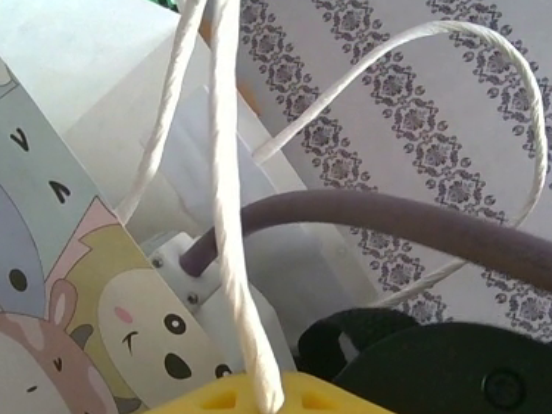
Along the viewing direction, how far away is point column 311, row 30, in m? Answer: approx. 0.887 metres
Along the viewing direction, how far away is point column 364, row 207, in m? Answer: approx. 0.113 metres
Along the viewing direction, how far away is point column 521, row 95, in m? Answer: approx. 0.747 metres
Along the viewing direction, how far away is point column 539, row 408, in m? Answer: approx. 0.090 metres
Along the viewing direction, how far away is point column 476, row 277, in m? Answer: approx. 0.788 metres
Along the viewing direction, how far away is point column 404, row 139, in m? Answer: approx. 0.827 metres
